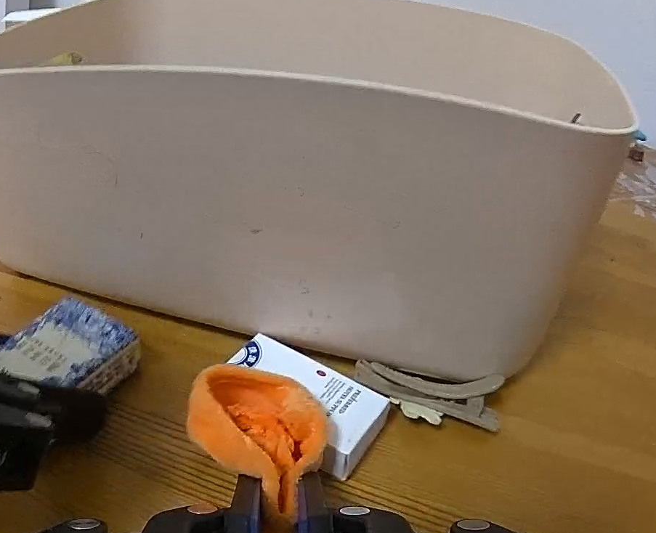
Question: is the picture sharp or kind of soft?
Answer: it's a bit soft, so the small print is hard to read.

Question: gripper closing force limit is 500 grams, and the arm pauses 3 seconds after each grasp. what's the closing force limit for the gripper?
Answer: 500 grams

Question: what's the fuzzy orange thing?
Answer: it looks like a piece of soft, plush fabric, folded into a loop shape.

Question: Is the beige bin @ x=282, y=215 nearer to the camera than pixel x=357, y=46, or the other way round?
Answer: the beige bin @ x=282, y=215

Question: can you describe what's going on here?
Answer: a gripper is holding a fuzzy orange item above a wooden surface. behind it is a big beige bin, with a white box, a blue patterned box and a grey clip-like item lying in front of it. there's a plain pale wall in the background.

